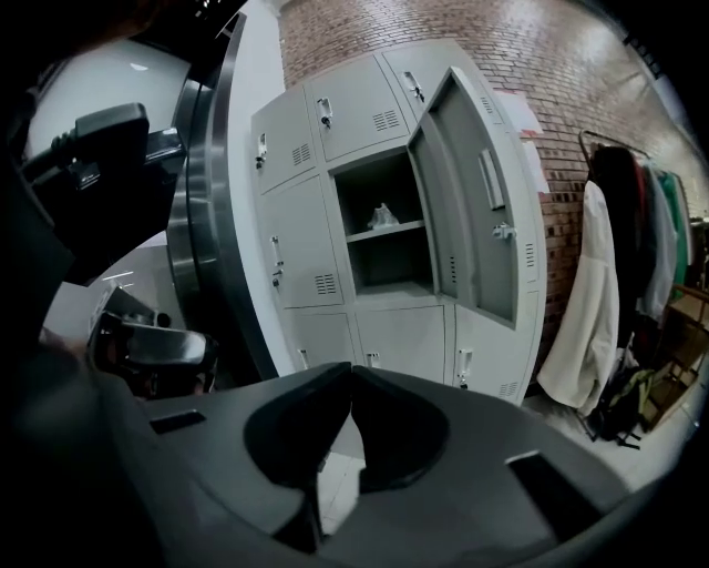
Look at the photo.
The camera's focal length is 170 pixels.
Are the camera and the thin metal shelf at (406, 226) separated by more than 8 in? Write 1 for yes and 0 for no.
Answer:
1
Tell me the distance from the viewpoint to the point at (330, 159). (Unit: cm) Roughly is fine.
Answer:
Approx. 45 cm.
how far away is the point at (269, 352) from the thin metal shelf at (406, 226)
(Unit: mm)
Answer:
Approx. 663 mm.
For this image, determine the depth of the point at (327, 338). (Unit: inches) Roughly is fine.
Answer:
Approx. 23 in.
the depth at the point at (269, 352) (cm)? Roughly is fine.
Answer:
Approx. 59 cm.
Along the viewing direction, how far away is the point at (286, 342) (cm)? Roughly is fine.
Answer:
Approx. 67 cm.
